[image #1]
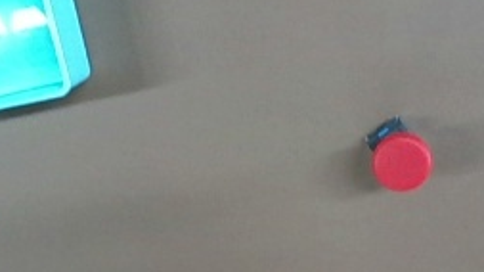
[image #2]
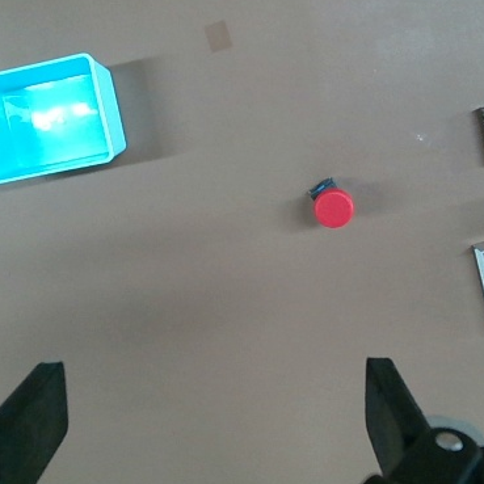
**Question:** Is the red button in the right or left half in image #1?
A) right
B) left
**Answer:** A)

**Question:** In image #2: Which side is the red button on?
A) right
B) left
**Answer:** A)

